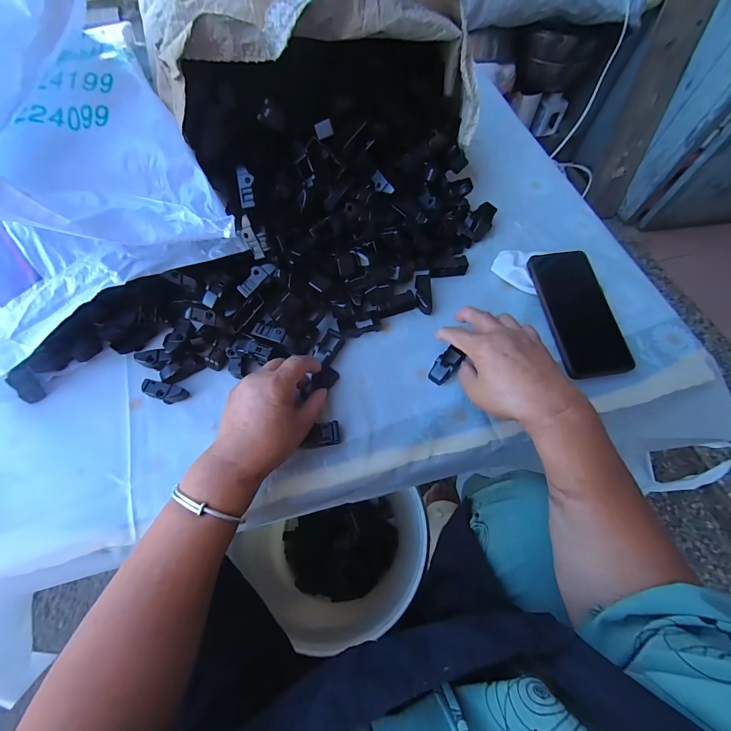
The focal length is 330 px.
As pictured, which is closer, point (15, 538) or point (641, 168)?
point (15, 538)

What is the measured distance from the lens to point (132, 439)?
1.124 ft

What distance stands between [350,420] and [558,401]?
0.19 meters

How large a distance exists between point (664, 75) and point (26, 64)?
4.497 feet

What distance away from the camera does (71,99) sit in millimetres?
320

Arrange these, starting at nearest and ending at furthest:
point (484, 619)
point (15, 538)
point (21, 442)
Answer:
point (484, 619), point (15, 538), point (21, 442)

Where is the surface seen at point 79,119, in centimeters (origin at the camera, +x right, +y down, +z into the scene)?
(-27.4, -23.5, 31.9)

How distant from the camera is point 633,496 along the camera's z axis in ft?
0.88

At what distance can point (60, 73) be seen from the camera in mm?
320

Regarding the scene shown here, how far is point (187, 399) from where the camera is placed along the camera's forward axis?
0.37 meters

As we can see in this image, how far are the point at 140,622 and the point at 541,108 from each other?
1.67 metres

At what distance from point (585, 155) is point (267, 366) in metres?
1.51

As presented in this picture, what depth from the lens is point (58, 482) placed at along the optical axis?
12.81 inches

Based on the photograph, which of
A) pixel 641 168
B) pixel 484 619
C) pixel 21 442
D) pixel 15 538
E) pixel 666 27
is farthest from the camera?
pixel 641 168

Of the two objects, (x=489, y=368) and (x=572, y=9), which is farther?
(x=572, y=9)

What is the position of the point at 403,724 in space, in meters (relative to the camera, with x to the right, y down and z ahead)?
(0.023, 0.218, 0.203)

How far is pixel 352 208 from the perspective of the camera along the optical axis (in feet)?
1.36

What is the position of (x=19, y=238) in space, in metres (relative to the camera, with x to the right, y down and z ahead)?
(-0.343, -0.126, 0.331)

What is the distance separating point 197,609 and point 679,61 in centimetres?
151.1

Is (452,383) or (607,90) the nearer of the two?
(452,383)

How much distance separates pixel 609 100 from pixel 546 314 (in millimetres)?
1199

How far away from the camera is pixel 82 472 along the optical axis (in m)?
0.33

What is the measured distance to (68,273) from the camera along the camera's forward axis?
0.33m
